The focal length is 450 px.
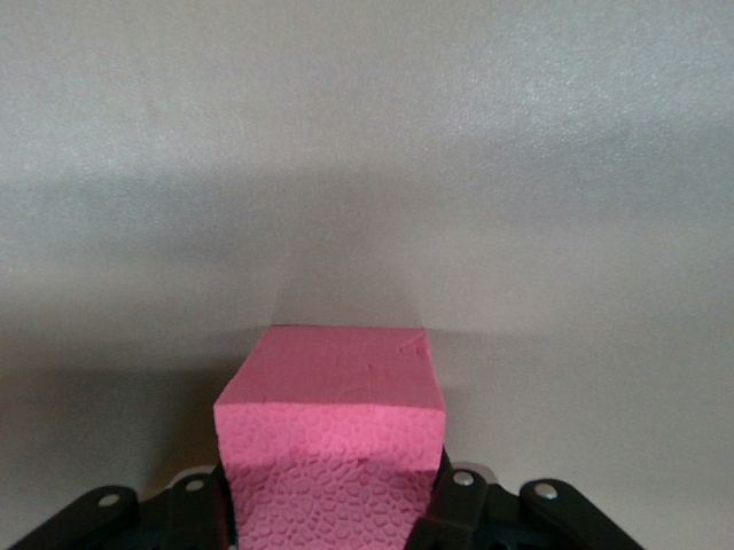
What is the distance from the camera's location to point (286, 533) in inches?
4.53

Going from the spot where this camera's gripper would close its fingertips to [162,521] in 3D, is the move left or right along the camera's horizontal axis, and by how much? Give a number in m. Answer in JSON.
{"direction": "left", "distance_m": 0.038}

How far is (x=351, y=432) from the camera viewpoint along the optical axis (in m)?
0.109

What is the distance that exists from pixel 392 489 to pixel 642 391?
0.370 ft

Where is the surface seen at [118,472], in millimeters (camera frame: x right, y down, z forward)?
(-106, 83, 185)

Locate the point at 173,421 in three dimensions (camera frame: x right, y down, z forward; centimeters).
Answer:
(-7.9, 5.8, 17.8)

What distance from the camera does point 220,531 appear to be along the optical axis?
0.091 meters

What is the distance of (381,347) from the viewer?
0.143 metres

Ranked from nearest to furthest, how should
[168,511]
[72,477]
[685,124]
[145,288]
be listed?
[168,511] → [685,124] → [145,288] → [72,477]

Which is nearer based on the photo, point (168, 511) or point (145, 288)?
point (168, 511)

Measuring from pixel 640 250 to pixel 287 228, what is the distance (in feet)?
0.406

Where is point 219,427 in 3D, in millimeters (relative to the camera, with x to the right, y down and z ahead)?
(-37, 38, 110)

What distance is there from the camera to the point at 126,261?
0.161 m

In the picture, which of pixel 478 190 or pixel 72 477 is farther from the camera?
pixel 72 477

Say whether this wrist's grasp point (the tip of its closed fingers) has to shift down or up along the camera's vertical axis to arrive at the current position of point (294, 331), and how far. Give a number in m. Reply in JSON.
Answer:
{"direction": "up", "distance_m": 0.040}

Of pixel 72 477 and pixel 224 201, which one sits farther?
pixel 72 477

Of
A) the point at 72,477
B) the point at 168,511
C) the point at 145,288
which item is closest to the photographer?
the point at 168,511

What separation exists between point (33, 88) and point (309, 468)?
0.152 metres

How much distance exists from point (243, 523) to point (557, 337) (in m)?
0.120

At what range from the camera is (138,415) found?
17.7 centimetres

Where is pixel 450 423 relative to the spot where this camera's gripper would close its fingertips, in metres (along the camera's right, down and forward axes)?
(0.042, -0.002, 0.010)

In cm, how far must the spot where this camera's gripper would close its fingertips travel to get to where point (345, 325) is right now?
4.2

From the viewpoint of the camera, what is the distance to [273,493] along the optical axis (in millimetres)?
113

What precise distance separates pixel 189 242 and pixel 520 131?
0.120 m

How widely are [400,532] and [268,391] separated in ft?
0.165

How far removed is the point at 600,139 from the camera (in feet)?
0.475

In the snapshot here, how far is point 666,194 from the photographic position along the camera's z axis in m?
0.149
